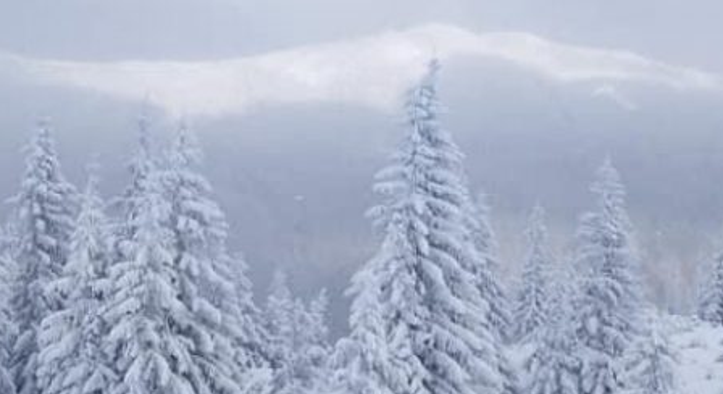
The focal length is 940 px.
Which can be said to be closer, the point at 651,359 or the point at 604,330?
the point at 651,359

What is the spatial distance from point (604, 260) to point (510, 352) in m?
13.7

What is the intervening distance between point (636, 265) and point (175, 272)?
22.0 metres

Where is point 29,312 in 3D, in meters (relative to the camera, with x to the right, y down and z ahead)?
(-10.75, 3.78, 32.02)

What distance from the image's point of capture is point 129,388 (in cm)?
2588

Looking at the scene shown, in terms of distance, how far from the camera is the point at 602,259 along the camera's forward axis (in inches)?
1593

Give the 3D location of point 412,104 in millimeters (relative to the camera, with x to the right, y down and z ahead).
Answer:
(1464, -2613, 26480)

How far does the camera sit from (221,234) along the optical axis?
28017 mm

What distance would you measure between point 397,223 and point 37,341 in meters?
11.7

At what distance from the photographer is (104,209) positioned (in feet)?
95.1

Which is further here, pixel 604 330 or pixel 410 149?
pixel 604 330

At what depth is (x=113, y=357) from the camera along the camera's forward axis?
27215mm

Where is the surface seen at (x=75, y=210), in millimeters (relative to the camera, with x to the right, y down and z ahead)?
(-9561, 463, 32832)

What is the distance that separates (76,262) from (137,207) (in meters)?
2.34

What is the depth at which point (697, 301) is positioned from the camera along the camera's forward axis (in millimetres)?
74996

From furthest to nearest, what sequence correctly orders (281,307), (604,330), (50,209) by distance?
1. (281,307)
2. (604,330)
3. (50,209)

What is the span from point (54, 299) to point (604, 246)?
2253 cm

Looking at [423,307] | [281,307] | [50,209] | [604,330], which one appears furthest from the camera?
[281,307]

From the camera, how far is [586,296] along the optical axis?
134ft

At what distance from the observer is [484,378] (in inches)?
1043

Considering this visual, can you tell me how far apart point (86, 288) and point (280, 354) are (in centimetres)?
3994

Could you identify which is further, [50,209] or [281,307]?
[281,307]

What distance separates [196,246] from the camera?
27886 millimetres
